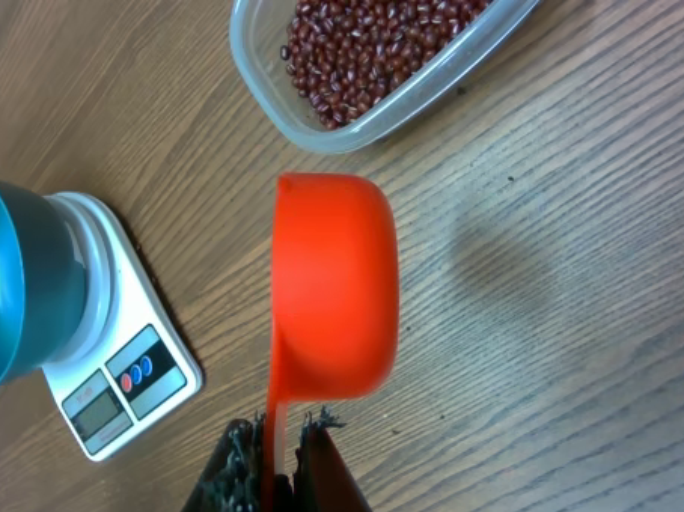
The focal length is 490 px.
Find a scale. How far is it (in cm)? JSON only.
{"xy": [124, 375], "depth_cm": 39.2}
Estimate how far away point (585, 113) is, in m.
0.245
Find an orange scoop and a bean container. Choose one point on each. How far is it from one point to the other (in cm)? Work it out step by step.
Orange scoop: at (335, 238), depth: about 9.4 cm
Bean container: at (268, 35), depth: about 27.3 cm
Difference in the image plane: about 12.7 cm
Depth difference = 27.3 - 9.4 = 17.9 cm
Straight-line distance = sqrt(difference in the image plane^2 + depth difference^2) = sqrt(12.7^2 + 17.9^2) = 21.9 cm
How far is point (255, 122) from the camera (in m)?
0.345
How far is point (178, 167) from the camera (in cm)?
38.3
